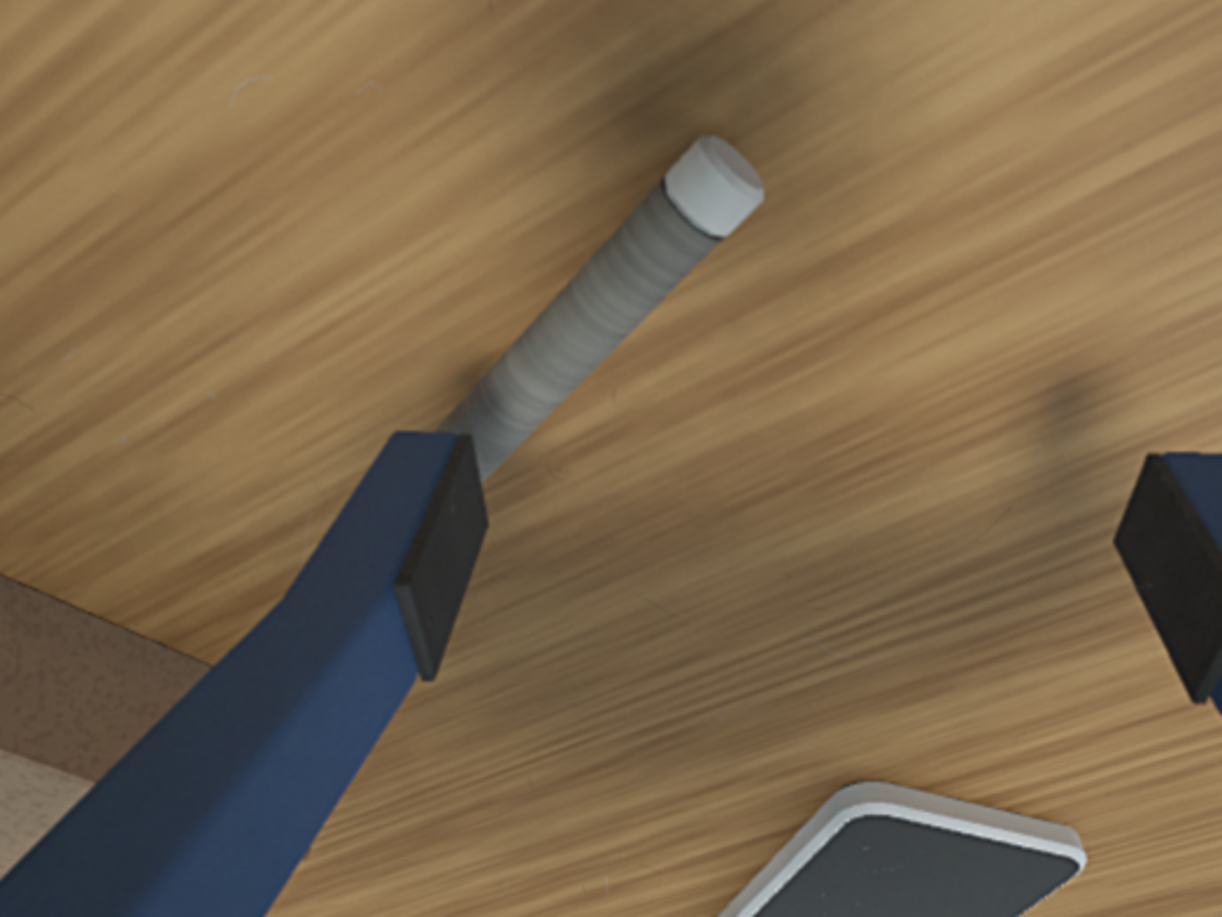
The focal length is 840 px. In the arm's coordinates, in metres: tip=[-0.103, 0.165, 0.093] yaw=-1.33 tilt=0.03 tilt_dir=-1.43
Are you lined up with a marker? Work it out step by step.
Marker: pixel (608, 299)
Going straight down, the gripper lands at: (786, 351)
Error right in the image ≈ -0.026 m
Error up in the image ≈ 0.017 m
Image right, in the arm's axes = (cos(yaw), sin(yaw)) = (cos(-1.33), sin(-1.33)) = (0.238, -0.971)
Image up, in the arm's axes = (-sin(yaw), cos(yaw)) = (0.971, 0.238)
Move = error right × image right + error up × image up = -0.026 × (0.238, -0.971) + 0.017 × (0.971, 0.238) = (0.010, 0.029) m
Goal = tip + move = (-0.103, 0.165) + (0.010, 0.029) = (-0.093, 0.194) m
Length of the move = √(0.010² + 0.029²) = 0.031 m
Lined up (within 0.02 m)? 0.031 ≥ 0.02, so no
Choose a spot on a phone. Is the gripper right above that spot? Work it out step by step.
Phone: pixel (878, 897)
Going straight down, the gripper lands at: (786, 351)
Error right in the image ≈ 0.033 m
Error up in the image ≈ -0.166 m
Image right, in the arm's axes = (cos(yaw), sin(yaw)) = (cos(-1.33), sin(-1.33)) = (0.238, -0.971)
Image up, in the arm's axes = (-sin(yaw), cos(yaw)) = (0.971, 0.238)
Move = error right × image right + error up × image up = 0.033 × (0.238, -0.971) + (-0.166) × (0.971, 0.238) = (-0.153, -0.072) m
Goal = tip + move = (-0.103, 0.165) + (-0.153, -0.072) = (-0.256, 0.093) m
Length of the move = √((-0.153)² + (-0.072)²) = 0.169 m
Lined up (within 0.02 m)? 0.169 ≥ 0.02, so no
